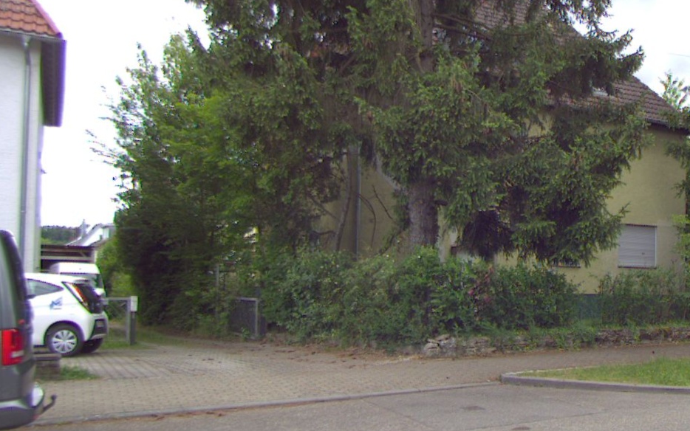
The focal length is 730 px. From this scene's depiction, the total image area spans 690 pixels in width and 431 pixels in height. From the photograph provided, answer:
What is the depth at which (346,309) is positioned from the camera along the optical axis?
14624 mm

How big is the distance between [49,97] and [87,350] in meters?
11.4

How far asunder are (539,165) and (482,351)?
11.7 feet

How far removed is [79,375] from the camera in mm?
10486

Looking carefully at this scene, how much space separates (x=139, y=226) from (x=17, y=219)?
952 cm

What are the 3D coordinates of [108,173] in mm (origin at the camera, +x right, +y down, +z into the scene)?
(-7732, -1328, 26210)

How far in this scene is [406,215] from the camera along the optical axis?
1557 cm

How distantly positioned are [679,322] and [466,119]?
259 inches

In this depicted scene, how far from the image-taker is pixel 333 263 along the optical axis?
14.7 m

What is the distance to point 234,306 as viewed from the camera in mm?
20536

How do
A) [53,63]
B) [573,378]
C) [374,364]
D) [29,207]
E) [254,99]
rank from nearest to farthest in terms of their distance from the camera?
1. [573,378]
2. [374,364]
3. [254,99]
4. [29,207]
5. [53,63]

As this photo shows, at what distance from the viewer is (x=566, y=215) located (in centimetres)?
1331

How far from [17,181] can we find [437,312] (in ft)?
32.5

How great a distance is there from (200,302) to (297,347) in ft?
33.0

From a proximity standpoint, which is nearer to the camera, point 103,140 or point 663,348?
point 663,348

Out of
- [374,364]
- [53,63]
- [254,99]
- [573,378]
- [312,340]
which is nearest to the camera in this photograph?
[573,378]

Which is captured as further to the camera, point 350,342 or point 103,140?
point 103,140

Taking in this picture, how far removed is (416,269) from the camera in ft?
41.5

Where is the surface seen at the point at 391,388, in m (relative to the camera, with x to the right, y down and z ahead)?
(0.62, 2.21, 9.64)

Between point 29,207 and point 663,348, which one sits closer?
point 663,348

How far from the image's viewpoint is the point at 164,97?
76.9 feet

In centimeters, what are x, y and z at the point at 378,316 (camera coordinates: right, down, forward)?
(63, 177, 1331)

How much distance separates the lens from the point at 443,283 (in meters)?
12.5
